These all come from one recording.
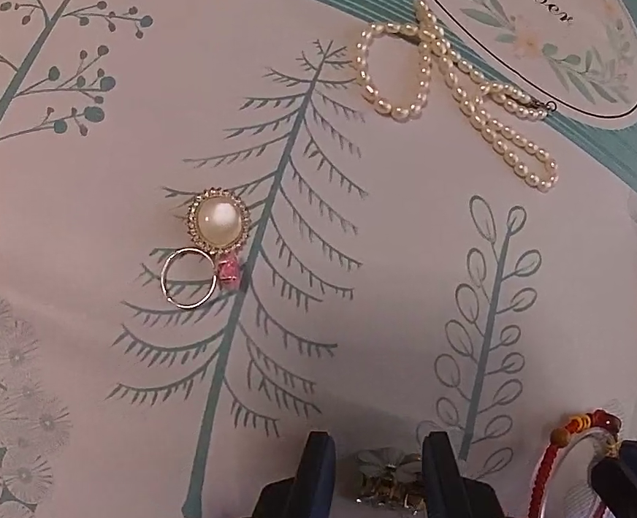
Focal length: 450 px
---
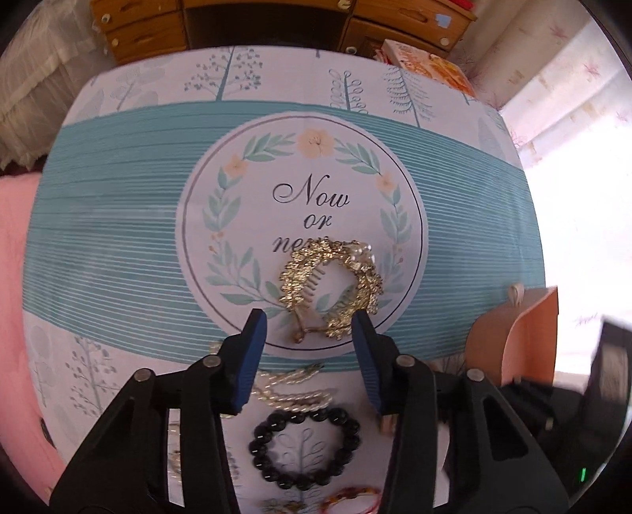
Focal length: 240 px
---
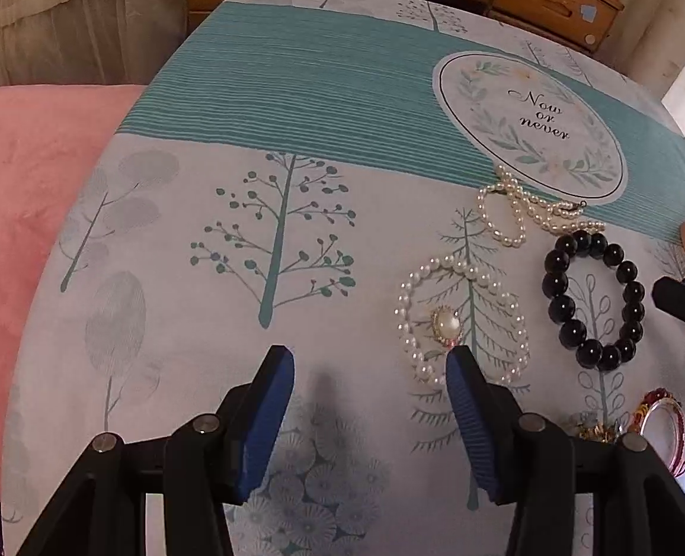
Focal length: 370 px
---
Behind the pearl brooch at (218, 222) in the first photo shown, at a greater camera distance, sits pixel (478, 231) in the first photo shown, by 32 millimeters.
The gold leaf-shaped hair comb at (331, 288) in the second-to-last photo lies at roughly 171 millimeters from the camera.
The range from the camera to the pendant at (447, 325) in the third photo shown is 168 millimeters.
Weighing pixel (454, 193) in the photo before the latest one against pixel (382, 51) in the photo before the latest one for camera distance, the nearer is pixel (454, 193) in the photo before the latest one.
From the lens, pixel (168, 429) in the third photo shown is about 137 millimeters away.
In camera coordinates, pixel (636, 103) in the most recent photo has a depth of 337 millimeters.
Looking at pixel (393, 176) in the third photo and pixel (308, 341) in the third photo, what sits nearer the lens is pixel (308, 341) in the third photo.
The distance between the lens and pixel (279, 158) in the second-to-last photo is 186 millimeters.
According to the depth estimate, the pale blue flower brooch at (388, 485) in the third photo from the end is 123 millimeters from the camera.
